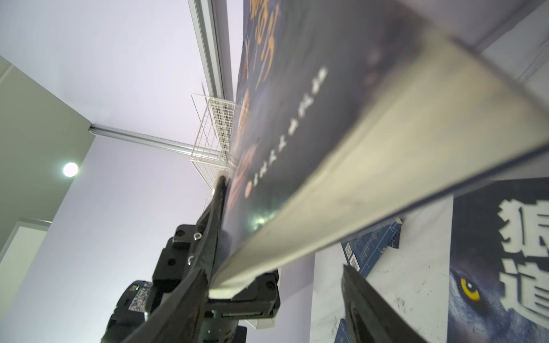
What planar nudge makes the fingers point straight at the book at x=498, y=299?
Answer: Right: 22.0 centimeters and down: 10.3 centimeters
